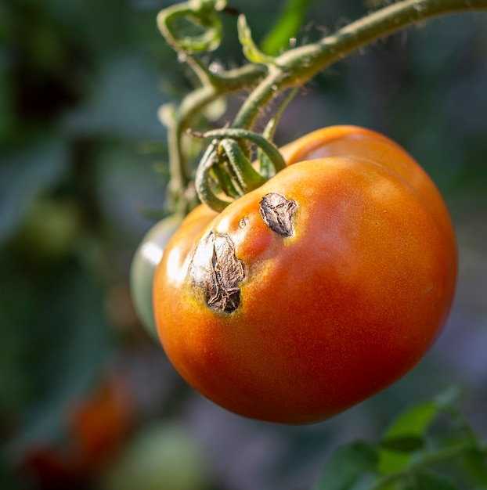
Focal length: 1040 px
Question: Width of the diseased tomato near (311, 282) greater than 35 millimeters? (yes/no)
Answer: yes

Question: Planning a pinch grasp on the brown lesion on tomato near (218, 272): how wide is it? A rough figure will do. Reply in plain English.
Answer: The width across the brown lesion on tomato near (218, 272) works out to 13 millimeters.

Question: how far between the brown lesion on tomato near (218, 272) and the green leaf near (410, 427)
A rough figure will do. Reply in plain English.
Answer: distance from the brown lesion on tomato near (218, 272) to the green leaf near (410, 427) is roughly 103 millimeters

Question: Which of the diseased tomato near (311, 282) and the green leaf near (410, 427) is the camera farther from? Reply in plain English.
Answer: Of the diseased tomato near (311, 282) and the green leaf near (410, 427), the more remote from the camera is the green leaf.

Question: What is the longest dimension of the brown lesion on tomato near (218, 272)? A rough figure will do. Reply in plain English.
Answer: The maximum extent of the brown lesion on tomato near (218, 272) is roughly 19 millimeters.

